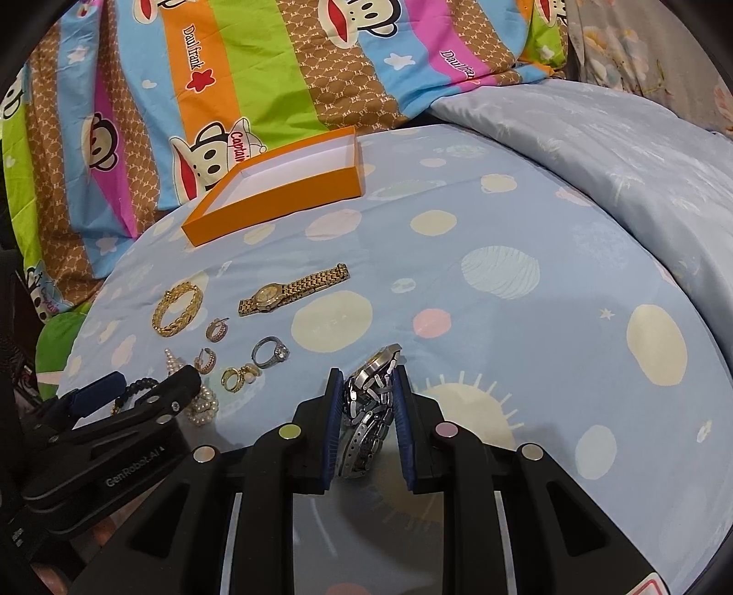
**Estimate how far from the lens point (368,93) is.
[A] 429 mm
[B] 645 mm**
[A] 429 mm

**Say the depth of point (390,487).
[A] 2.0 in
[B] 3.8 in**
[B] 3.8 in

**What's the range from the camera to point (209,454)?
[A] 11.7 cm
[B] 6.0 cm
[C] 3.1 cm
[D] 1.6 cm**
[B] 6.0 cm

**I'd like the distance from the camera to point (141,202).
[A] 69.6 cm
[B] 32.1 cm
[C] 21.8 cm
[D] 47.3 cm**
[D] 47.3 cm

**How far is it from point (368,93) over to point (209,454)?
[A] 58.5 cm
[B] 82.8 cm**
[A] 58.5 cm

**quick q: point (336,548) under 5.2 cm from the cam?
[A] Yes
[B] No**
[B] No

